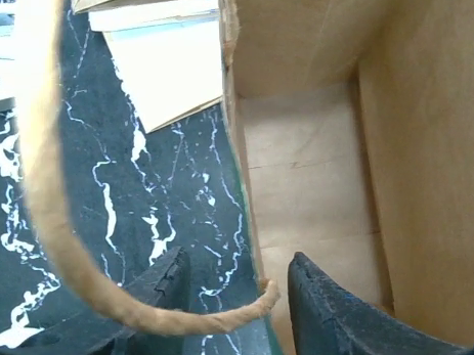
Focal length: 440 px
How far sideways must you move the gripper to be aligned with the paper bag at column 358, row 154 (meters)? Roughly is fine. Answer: Right: 0.10 meters.
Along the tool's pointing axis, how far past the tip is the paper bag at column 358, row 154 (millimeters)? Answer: 198 millimeters.
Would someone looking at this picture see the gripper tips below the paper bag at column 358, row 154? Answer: Yes.
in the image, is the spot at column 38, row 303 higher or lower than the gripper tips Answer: Lower.
